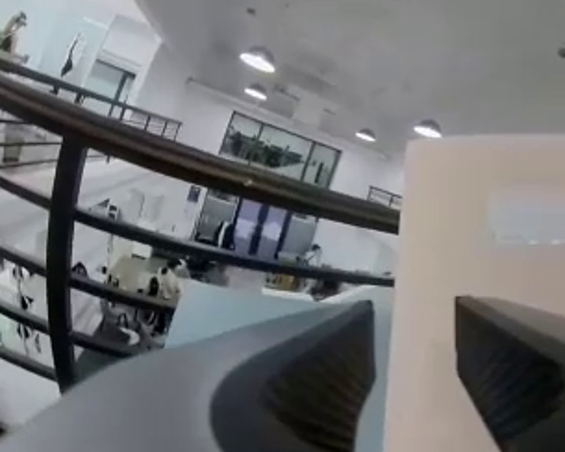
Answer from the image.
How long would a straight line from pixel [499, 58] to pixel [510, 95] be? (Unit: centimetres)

about 100.7 cm

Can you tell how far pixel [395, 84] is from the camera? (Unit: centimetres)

about 440.7 cm

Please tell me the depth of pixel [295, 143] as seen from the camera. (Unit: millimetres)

about 7084 mm

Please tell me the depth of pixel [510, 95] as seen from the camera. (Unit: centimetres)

about 313.8 cm

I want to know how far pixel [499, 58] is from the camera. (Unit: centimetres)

about 253.6 cm

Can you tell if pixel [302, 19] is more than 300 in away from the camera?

no

